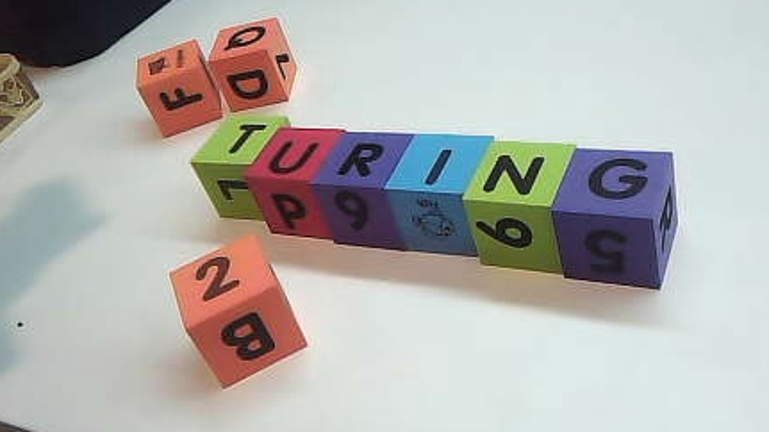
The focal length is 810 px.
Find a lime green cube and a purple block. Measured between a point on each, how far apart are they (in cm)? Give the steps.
Lime green cube: at (507, 199), depth ≈ 41.6 cm
Purple block: at (614, 206), depth ≈ 39.2 cm
Difference across the image ≈ 4.9 cm
Depth difference = 41.6 - 39.2 = 2.4 cm
Straight-line distance = √(difference across the image² + depth difference²) = √(4.9² + 2.4²) = 5.5 cm
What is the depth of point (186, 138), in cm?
65.3
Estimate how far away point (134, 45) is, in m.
0.818
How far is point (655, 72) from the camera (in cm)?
55.0
